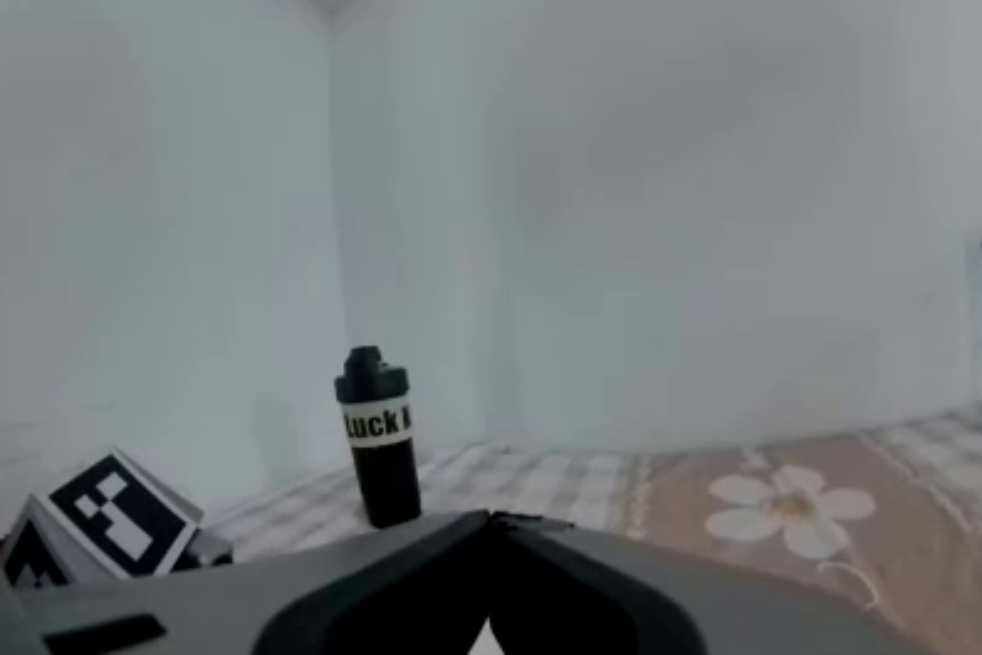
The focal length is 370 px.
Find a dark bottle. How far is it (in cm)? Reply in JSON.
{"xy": [372, 391], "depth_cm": 40.4}
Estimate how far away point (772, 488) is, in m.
0.34
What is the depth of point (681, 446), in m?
0.51
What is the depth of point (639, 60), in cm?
49.8
